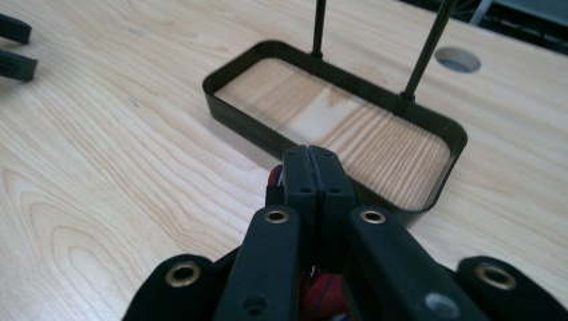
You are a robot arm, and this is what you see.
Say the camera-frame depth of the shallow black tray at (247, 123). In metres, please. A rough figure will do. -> 0.23 m
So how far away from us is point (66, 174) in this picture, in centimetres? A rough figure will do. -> 22 cm
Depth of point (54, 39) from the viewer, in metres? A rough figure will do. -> 0.33 m
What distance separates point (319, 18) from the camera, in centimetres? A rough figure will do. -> 24 cm
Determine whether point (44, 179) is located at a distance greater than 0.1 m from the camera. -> Yes
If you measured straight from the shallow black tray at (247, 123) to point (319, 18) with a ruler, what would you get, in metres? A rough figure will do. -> 0.11 m
